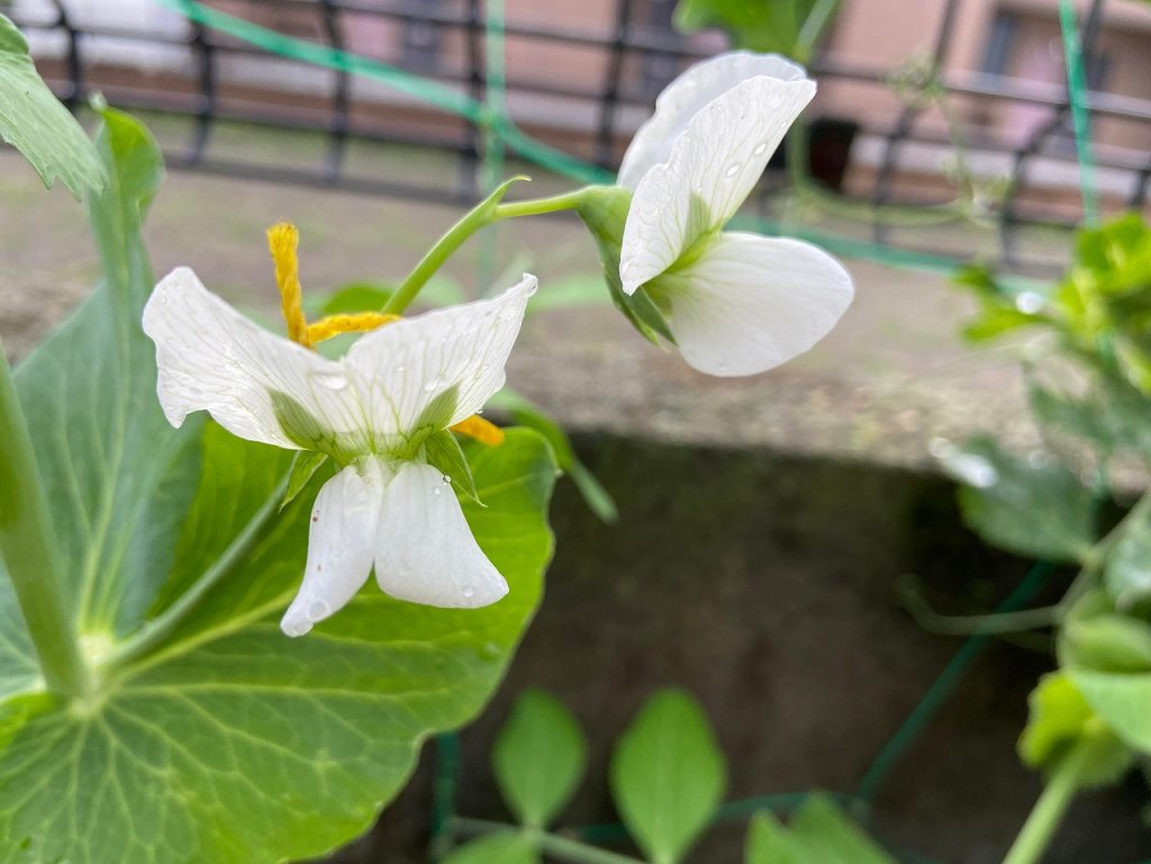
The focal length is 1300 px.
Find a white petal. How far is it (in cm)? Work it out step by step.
Pixel: (236, 367)
Opposite edges: (144, 316), (361, 433)
Size in pixels = sqrt((361 - 144)^2 + (433 - 316)^2) = 247 px
Real size ≈ 1.8 cm
Distance = focal length * real size / size in pixels = 1300 * 1.8 / 247 = 9.5 cm
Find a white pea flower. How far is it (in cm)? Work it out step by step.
Pixel: (351, 431)
Opposite edges: (169, 276), (507, 586)
Size in pixels = sqrt((507 - 169)^2 + (586 - 276)^2) = 459 px
Real size ≈ 3.4 cm
Distance = focal length * real size / size in pixels = 1300 * 3.4 / 459 = 9.6 cm
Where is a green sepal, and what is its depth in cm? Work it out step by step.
Pixel: (609, 242)
Opposite edges: (592, 187), (653, 343)
Size in pixels = sqrt((653 - 592)^2 + (343 - 187)^2) = 168 px
Real size ≈ 1.4 cm
Distance = focal length * real size / size in pixels = 1300 * 1.4 / 168 = 10.8 cm
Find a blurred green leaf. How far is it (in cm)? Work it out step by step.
Pixel: (1022, 501)
Opposite edges: (941, 455), (1094, 542)
Size in pixels = sqrt((1094 - 941)^2 + (542 - 455)^2) = 176 px
Real size ≈ 3.1 cm
Distance = focal length * real size / size in pixels = 1300 * 3.1 / 176 = 22.9 cm
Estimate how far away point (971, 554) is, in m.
0.251
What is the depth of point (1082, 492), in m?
0.235
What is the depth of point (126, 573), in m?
0.137
